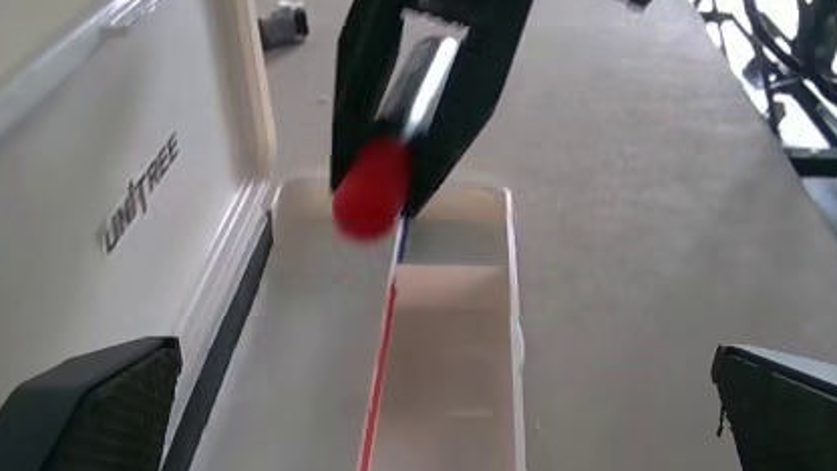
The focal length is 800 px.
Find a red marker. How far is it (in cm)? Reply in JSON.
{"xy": [379, 186], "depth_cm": 20.6}
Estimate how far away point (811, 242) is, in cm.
29.0
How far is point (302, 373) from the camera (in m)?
0.23
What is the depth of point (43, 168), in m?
0.15
